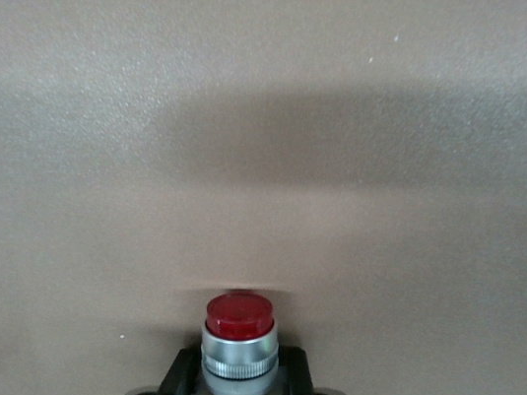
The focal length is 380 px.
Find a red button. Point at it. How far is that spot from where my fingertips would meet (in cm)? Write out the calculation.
Where the fingertips would meet: at (241, 384), depth ~ 16.4 cm
Red button: at (238, 315), depth ~ 13.2 cm
Ahead = object depth - fingertip depth = 13.2 - 16.4 = -3.2 cm
Right of the fingertips ~ 0.1 cm
Down from the fingertips ~ -3.6 cm
Straight-line distance = sqrt(ahead**2 + right**2 + down**2) = sqrt((-3.2)**2 + 0.1**2 + (-3.6)**2) = 4.8 cm
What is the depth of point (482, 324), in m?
0.152
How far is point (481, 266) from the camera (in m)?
0.145
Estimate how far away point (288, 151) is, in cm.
13.2
